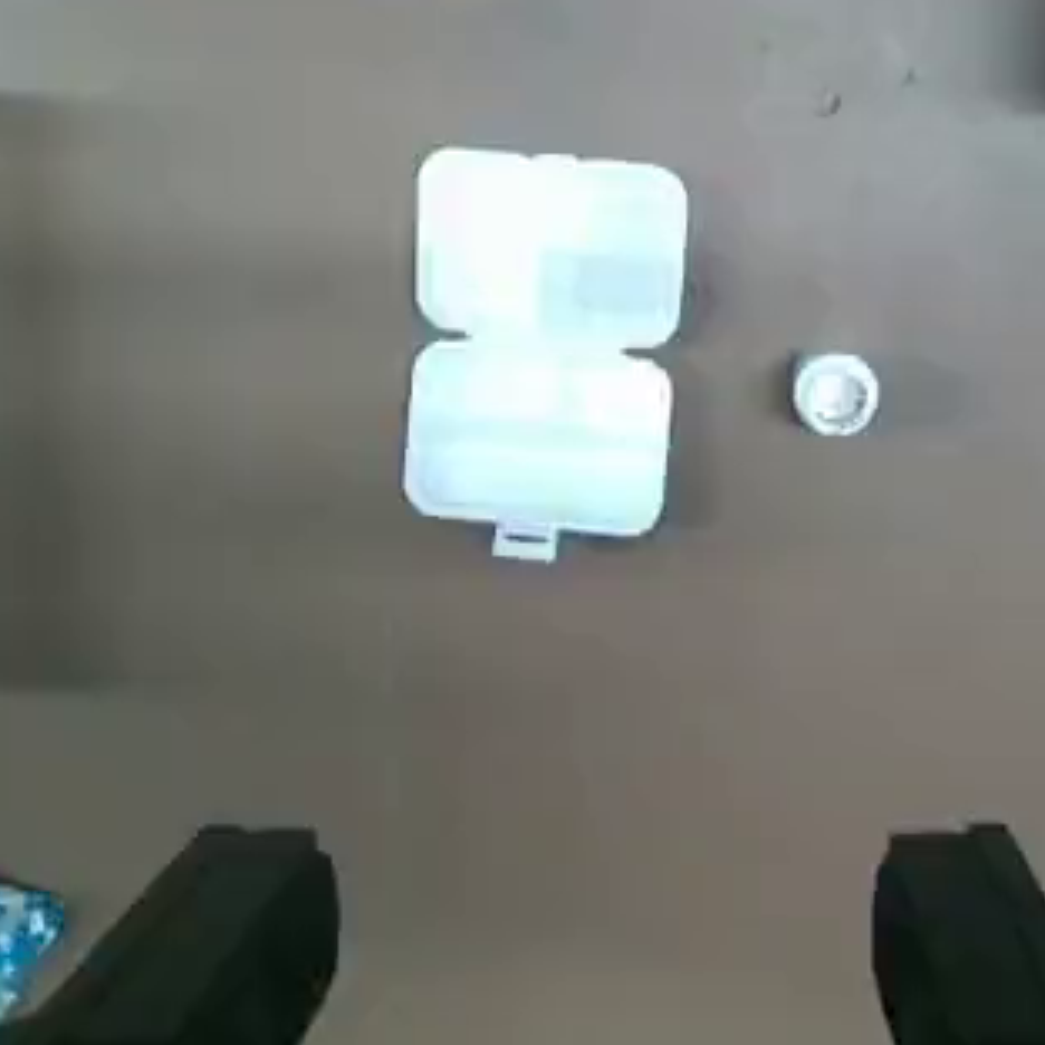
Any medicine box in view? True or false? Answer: True.
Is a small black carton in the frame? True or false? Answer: False.
